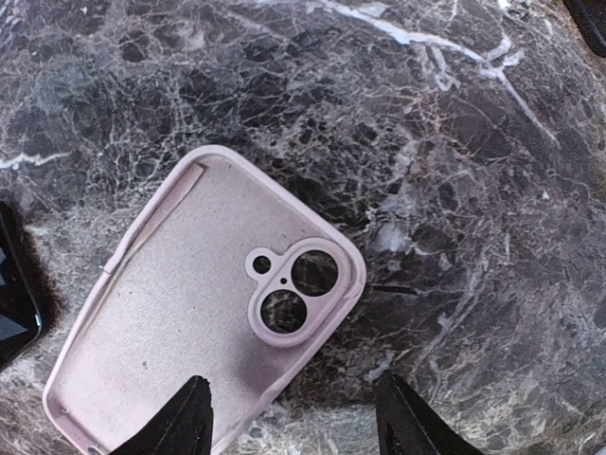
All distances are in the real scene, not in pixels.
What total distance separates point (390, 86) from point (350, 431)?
139mm

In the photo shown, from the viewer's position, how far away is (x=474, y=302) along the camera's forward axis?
0.373 feet

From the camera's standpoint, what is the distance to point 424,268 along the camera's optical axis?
11.4cm

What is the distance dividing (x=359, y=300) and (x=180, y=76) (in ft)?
0.36

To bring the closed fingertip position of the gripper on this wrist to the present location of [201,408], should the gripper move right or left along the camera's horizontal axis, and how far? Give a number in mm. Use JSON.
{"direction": "left", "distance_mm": 28}

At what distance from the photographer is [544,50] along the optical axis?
4.41 inches

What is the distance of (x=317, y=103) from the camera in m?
0.11

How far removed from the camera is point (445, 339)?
114 mm

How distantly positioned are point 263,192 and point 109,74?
89 mm

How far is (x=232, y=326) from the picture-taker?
0.11 meters

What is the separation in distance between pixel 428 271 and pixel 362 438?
0.07m

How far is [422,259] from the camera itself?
114mm

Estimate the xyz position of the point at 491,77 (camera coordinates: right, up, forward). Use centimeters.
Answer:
(8.6, 6.6, 11.3)

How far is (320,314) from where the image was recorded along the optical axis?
112mm

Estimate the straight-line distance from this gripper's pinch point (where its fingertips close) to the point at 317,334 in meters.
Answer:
0.03

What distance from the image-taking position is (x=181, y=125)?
0.375 ft

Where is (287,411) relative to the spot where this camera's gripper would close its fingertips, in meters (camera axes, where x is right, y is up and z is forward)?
(-0.003, -0.021, 0.021)

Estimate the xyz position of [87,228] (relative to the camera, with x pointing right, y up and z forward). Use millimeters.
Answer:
(-85, 0, 115)

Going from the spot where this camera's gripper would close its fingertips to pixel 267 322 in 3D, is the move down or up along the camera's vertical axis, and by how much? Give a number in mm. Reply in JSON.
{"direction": "up", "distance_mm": 18}

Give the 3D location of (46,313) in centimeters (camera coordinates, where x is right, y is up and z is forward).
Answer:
(-11.3, -3.9, 11.5)

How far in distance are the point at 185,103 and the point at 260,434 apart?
135mm

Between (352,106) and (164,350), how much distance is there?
0.379ft
